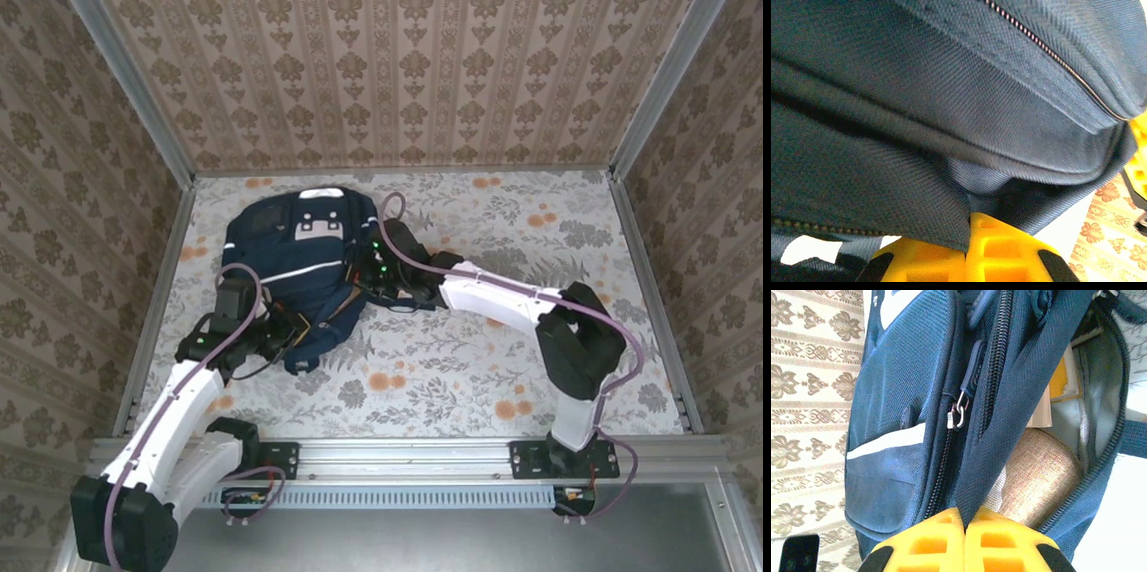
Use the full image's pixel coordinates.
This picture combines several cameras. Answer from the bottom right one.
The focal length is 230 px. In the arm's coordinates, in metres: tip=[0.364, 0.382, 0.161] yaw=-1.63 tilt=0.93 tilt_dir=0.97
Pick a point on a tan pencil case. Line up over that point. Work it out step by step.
Tan pencil case: pixel (1041, 473)
Spot straight below the gripper: (1035, 491)
Gap right in the image ≈ 0.001 m
Gap up in the image ≈ 0.010 m
Image right, in the arm's axes = (cos(yaw), sin(yaw)) = (cos(-1.63), sin(-1.63)) = (-0.059, -0.998)
Image up, in the arm's axes = (-sin(yaw), cos(yaw)) = (0.998, -0.059)
Move = gap right · image right + gap up · image up = 0.001 · (-0.059, -0.998) + 0.010 · (0.998, -0.059) = (0.010, -0.002) m
Goal = tip + move = (0.364, 0.382) + (0.010, -0.002) = (0.374, 0.380) m
Distance to move = √(0.010² + (-0.002)²) = 0.010 m
Lined up before the move (within 0.02 m)? 0.010 < 0.02, so yes
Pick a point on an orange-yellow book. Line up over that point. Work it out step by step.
Orange-yellow book: pixel (1062, 378)
Spot straight below the gripper: (1035, 491)
Gap right in the image ≈ -0.005 m, after correcting for the viewing angle (in raw pixels, the point is right of the landing spot)
Gap up in the image ≈ 0.070 m
Image right, in the arm's axes = (cos(yaw), sin(yaw)) = (cos(-1.63), sin(-1.63)) = (-0.059, -0.998)
Image up, in the arm's axes = (-sin(yaw), cos(yaw)) = (0.998, -0.059)
Move = gap right · image right + gap up · image up = -0.005 · (-0.059, -0.998) + 0.070 · (0.998, -0.059) = (0.070, 0.001) m
Goal = tip + move = (0.364, 0.382) + (0.070, 0.001) = (0.434, 0.383) m
Distance to move = √(0.070² + 0.001²) = 0.070 m
Lined up before the move (within 0.02 m)? 0.070 ≥ 0.02, so no
